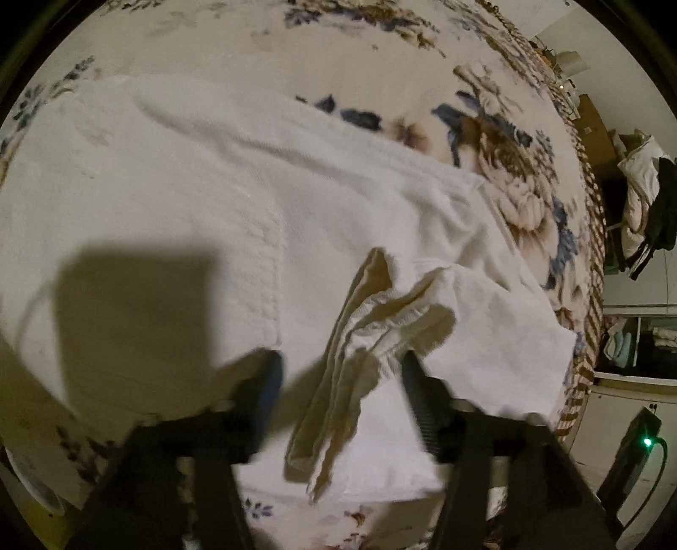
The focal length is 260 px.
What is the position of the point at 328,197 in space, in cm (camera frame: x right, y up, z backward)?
(-0.8, 5.1, -14.1)

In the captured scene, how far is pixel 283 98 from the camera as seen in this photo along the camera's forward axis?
134mm

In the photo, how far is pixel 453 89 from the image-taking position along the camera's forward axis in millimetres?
195

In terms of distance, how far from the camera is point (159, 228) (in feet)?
0.36

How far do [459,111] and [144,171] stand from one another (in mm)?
266

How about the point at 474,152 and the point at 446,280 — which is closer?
the point at 446,280

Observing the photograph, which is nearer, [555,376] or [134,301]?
[134,301]

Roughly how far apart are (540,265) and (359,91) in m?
0.24

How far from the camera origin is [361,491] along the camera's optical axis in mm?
135

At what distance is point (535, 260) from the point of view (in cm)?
21.3

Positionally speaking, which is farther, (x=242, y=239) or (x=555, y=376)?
(x=555, y=376)

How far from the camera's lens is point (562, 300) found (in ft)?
0.78

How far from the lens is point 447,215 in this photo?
171 mm

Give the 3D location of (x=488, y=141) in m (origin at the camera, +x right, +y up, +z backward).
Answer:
(0.150, 0.149, -0.204)

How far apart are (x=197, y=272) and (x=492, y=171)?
0.832ft

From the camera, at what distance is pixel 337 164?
0.472 ft

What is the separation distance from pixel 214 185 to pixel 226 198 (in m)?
0.01

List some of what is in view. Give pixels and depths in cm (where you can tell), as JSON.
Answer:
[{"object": "small green indicator light", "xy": [648, 442]}, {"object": "floral blanket", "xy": [499, 140], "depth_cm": 21.4}]
